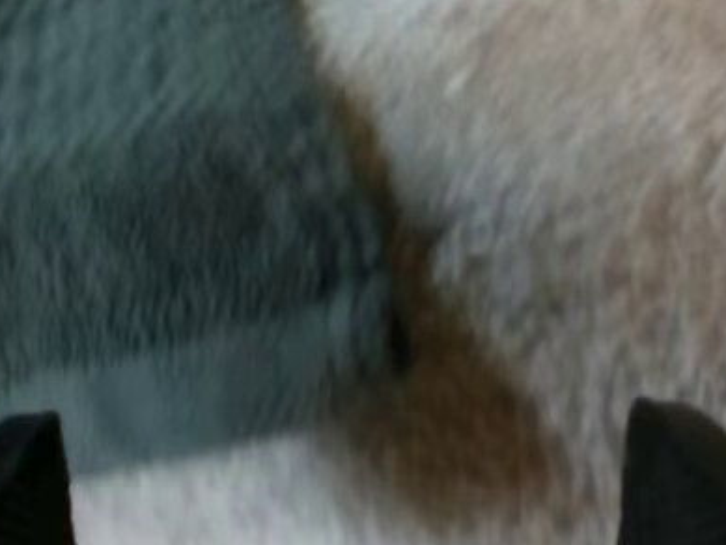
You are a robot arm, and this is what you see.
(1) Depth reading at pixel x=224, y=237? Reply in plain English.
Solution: Pixel x=224, y=237 lies at roughly 0.154 m from the camera.
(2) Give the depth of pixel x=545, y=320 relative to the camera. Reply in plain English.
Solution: Relative to the camera, pixel x=545, y=320 sits at a depth of 0.139 m.
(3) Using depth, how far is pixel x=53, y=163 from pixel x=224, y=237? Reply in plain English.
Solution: The direct distance between pixel x=53, y=163 and pixel x=224, y=237 works out to 0.029 m.
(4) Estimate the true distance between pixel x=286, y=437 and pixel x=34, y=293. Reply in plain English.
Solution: From pixel x=286, y=437 to pixel x=34, y=293 it is 0.045 m.
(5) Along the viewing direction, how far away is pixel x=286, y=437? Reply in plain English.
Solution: Along the camera's viewing axis, pixel x=286, y=437 is 0.159 m out.
